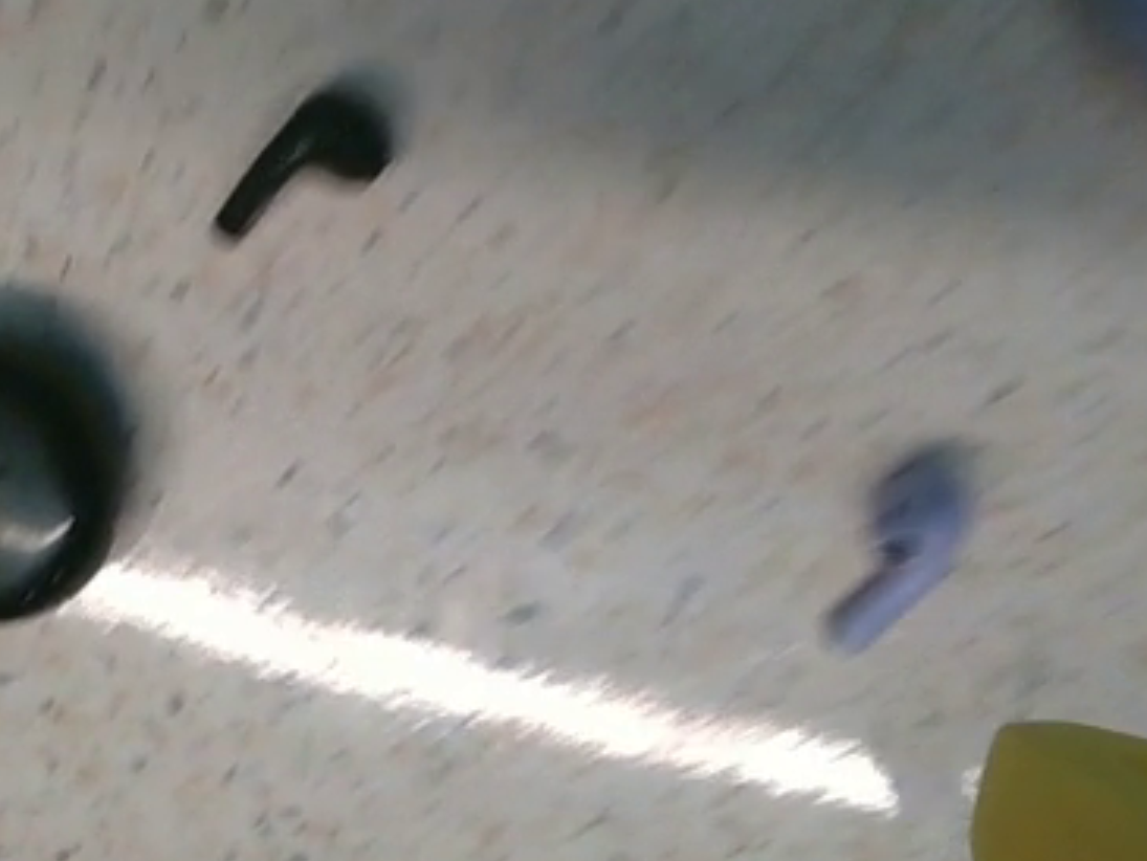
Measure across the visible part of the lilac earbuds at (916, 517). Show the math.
True span ≈ 3.3 cm
Edges: (871, 642), (943, 444)
Span in the image = √((943 - 871)² + (642 - 444)²) = 211 px
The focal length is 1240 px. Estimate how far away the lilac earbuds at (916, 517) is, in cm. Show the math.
Depth = focal length × true span / span in the image = 1240 × 3.3 / 211 = 19.4 cm
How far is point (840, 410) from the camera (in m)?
0.189
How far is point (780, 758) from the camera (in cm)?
19.9
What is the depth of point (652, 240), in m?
0.190
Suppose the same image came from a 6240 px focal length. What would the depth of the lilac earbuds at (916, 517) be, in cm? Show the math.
Depth = focal length × true span / span in the image = 6240 × 3.3 / 211 = 97.6 cm
